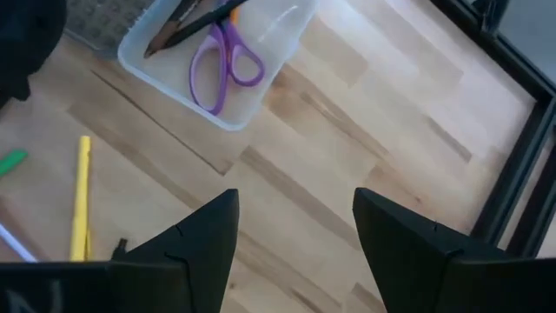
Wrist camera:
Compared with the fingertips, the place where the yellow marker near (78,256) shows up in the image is lower.
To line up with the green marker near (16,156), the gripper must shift left.
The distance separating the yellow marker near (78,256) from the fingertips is 24.5 cm.
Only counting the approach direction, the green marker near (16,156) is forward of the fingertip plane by 14.1 cm.
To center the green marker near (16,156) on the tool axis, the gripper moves 24.6 cm to the left and 3.3 cm down.
